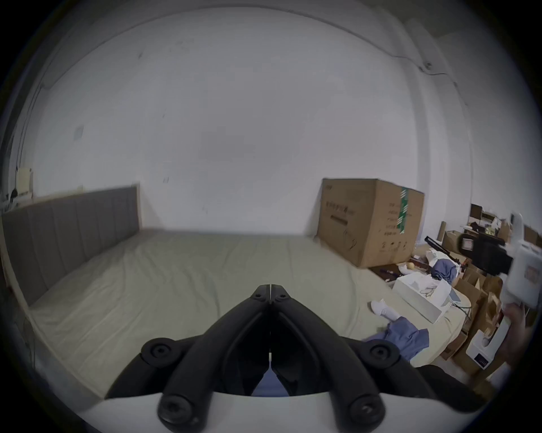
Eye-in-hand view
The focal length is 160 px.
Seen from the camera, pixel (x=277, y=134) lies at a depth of 112.3 cm.
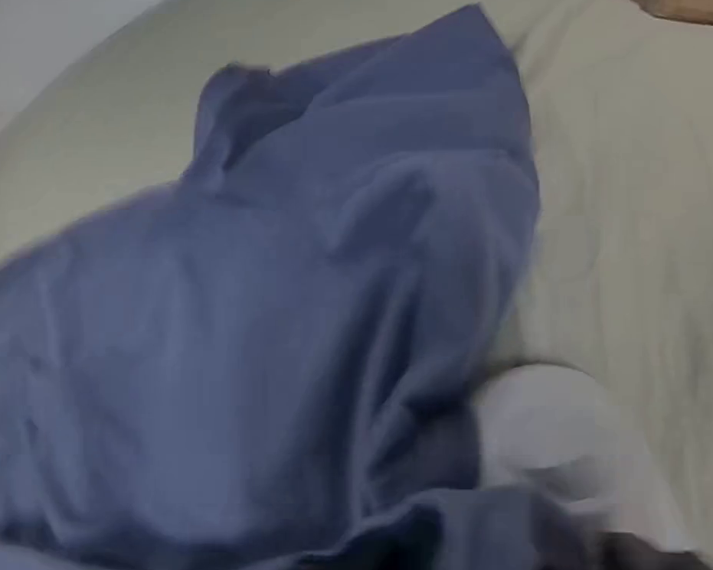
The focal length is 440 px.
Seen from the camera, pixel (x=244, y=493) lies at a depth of 14.8 cm.
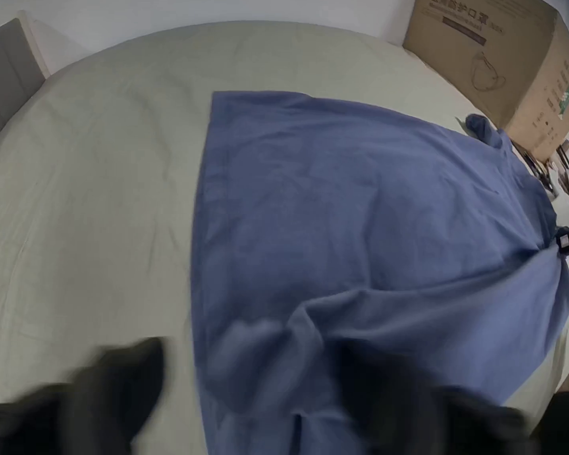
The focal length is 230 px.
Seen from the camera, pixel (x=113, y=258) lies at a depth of 13.1 cm.
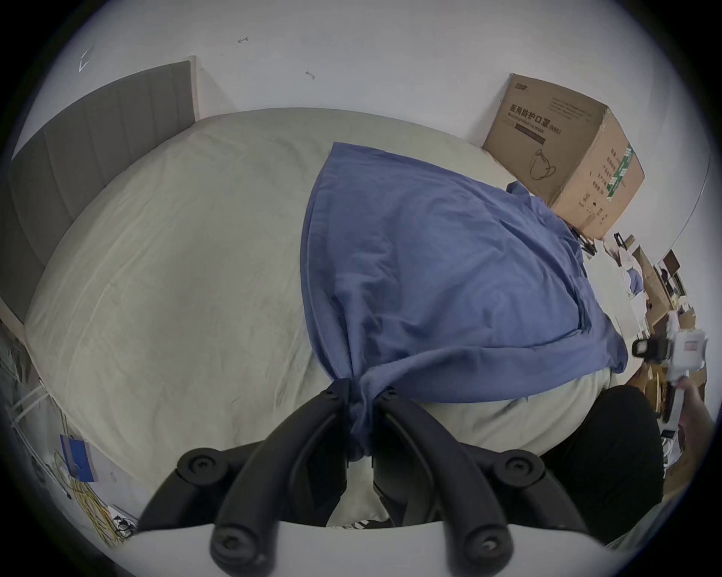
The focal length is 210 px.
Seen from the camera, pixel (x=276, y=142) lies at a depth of 38.6 cm.
